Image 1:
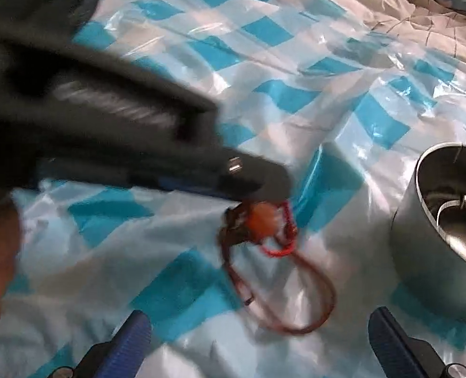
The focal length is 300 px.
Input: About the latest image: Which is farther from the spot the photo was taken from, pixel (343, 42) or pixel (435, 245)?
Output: pixel (343, 42)
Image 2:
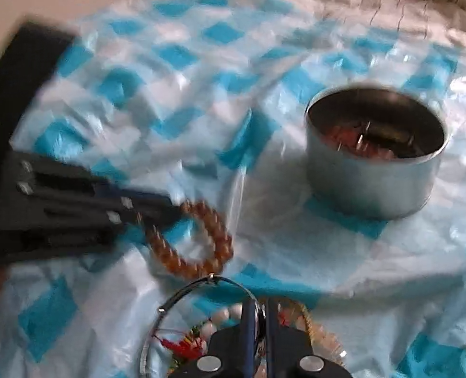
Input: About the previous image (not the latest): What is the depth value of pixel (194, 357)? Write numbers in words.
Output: twelve centimetres
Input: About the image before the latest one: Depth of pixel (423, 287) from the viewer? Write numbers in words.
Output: twelve centimetres
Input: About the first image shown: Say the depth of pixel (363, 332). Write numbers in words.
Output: twelve centimetres
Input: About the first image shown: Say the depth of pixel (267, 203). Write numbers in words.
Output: fourteen centimetres
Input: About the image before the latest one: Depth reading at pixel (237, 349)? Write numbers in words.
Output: twelve centimetres
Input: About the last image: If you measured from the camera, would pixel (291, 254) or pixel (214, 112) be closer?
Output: pixel (291, 254)
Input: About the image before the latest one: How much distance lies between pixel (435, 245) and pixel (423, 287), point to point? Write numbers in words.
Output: three centimetres
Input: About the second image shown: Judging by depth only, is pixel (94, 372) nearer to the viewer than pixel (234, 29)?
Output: yep
